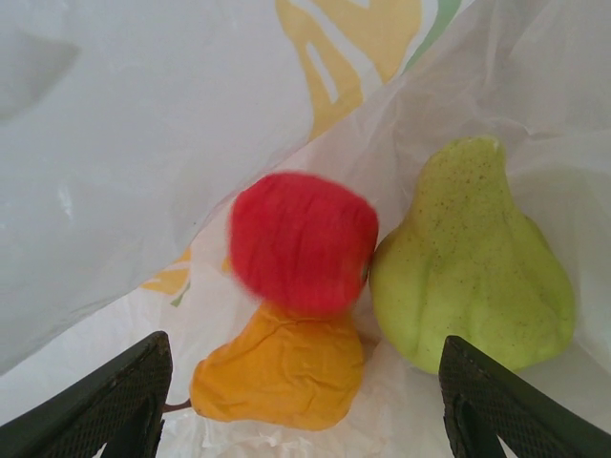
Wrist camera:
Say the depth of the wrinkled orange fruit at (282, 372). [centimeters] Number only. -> 16.0
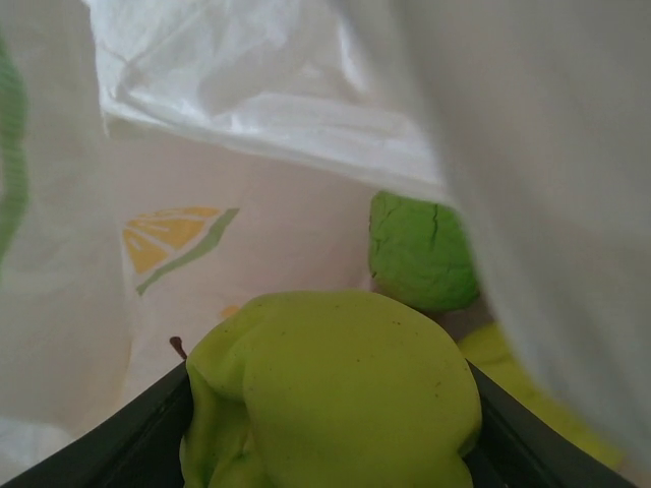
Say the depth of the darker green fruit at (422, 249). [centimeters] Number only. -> 18.7
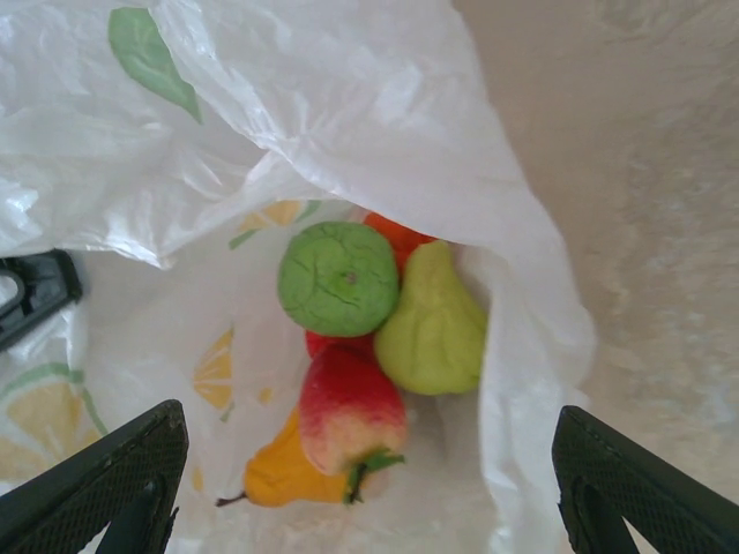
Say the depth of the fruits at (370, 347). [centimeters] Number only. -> 27.1
